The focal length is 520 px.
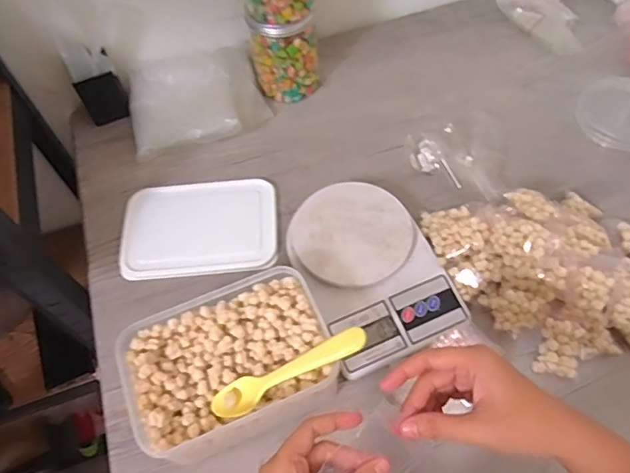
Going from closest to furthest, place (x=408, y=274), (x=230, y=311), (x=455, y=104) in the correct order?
(x=230, y=311)
(x=408, y=274)
(x=455, y=104)

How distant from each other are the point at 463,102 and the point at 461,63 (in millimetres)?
86

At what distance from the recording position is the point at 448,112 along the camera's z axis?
719 millimetres

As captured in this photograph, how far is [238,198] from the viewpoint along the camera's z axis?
654 millimetres

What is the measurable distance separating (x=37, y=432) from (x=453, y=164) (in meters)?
1.05

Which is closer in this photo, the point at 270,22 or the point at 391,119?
the point at 270,22

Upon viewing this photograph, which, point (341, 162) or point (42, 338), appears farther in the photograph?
point (42, 338)

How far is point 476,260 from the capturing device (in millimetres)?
564

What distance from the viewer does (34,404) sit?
0.87 meters

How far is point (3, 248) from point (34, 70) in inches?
13.17

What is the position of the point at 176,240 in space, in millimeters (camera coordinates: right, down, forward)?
(-167, 5, 632)

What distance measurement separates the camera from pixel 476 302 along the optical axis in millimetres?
563

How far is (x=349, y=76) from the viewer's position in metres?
0.78

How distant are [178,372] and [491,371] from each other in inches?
11.33

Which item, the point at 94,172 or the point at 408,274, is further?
the point at 94,172

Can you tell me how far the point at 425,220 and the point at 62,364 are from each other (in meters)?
0.66

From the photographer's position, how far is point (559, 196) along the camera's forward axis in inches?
25.23

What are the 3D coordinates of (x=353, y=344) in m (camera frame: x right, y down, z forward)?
(0.033, 0.094, 0.456)

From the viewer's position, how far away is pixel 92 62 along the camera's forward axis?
2.276 feet

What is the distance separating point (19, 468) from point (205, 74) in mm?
955

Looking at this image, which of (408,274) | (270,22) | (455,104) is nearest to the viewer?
(408,274)

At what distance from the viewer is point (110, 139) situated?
2.418ft

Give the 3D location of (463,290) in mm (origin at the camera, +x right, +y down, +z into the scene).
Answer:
(161, 58, 565)
